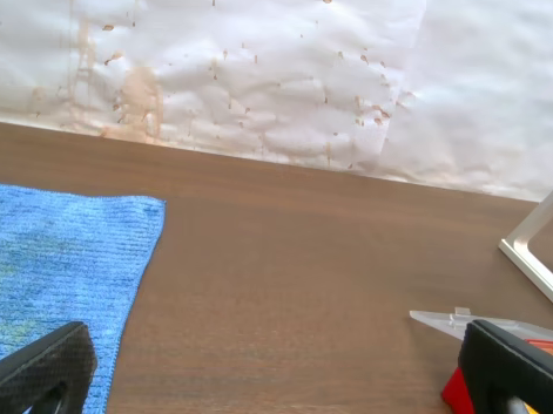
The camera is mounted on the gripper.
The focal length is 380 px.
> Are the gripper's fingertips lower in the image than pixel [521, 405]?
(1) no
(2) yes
1
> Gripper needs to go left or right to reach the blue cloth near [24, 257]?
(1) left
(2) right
1
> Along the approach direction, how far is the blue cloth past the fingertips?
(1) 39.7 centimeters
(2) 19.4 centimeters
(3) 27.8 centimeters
2
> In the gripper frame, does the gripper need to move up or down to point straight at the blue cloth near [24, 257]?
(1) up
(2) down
2
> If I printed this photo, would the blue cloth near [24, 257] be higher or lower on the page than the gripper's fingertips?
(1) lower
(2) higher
2
